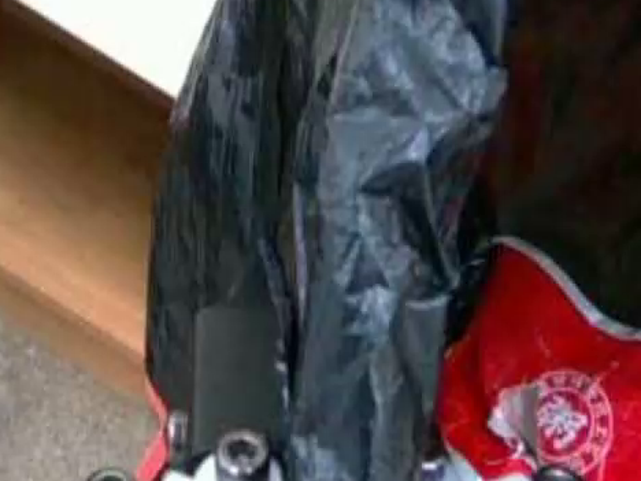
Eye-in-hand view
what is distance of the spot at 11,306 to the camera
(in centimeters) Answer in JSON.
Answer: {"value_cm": 63.0}
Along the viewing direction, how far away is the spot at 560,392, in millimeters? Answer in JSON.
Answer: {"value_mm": 279}
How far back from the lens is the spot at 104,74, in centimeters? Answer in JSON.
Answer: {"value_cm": 82.5}
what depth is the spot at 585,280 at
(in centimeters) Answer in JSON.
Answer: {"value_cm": 28.2}
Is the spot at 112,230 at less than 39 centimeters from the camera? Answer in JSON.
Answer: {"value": false}
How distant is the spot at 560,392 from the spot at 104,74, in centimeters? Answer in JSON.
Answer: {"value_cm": 69.0}
